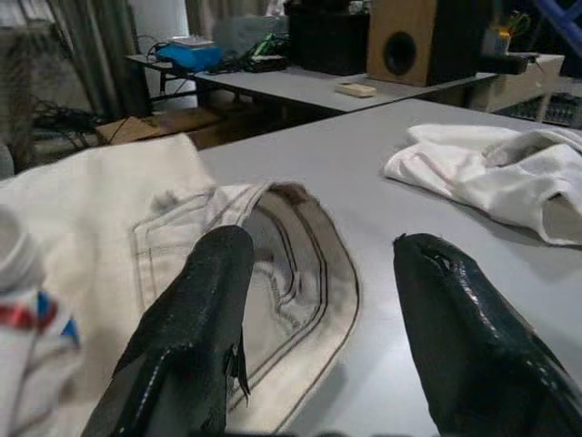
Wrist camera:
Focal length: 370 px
Query: Depth order question: does the surface at (62, 333) come after the surface at (428, 132) going away from the camera?
Result: no
Query: I need the actual distance from the surface at (34, 374) to the surface at (23, 178), not the on-screen one. Roughly is fine.
Result: approx. 183 mm
Query: Farther one, the surface at (34, 374) or the surface at (458, 279)?
Result: the surface at (34, 374)
Query: Guess how far the surface at (23, 178) is from the lens. Roughly is fine.
Result: approx. 250 mm
Query: Of the surface at (77, 157) and the surface at (231, 239), which sits deeper in the scene?
Result: the surface at (77, 157)
